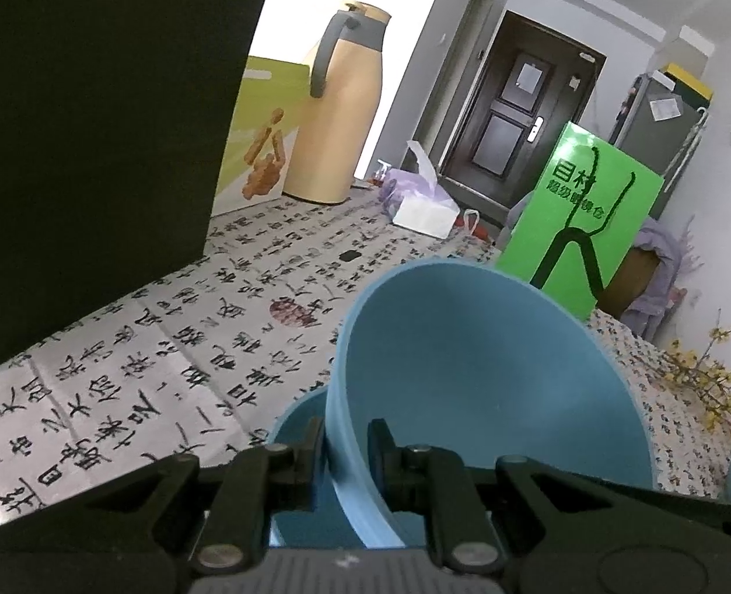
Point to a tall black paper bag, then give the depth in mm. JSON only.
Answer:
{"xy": [91, 108], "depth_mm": 225}

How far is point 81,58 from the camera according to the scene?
196 millimetres

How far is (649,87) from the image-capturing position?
2461mm

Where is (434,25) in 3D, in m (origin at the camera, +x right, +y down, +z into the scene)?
(0.511, -1.966, 2.697)

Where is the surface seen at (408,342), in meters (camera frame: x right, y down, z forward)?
(0.020, 0.021, 0.202)

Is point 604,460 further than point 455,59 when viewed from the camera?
No

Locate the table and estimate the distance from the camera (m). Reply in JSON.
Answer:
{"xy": [121, 370], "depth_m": 0.284}

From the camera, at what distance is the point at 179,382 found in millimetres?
298

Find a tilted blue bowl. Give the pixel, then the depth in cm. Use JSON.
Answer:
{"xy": [482, 376], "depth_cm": 21.9}

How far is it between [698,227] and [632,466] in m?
2.692

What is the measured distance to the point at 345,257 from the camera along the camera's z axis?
56.2 centimetres

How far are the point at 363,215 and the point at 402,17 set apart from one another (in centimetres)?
258.0

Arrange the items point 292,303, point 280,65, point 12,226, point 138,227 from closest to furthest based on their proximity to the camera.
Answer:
point 12,226, point 138,227, point 292,303, point 280,65

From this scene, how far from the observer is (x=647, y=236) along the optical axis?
1178 mm

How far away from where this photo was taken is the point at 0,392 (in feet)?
0.717

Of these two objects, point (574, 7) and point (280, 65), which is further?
point (574, 7)

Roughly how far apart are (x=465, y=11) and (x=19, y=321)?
13.127 feet

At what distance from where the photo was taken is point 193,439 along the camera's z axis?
263 millimetres

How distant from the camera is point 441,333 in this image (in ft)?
0.689

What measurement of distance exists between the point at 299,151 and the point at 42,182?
45.5 cm
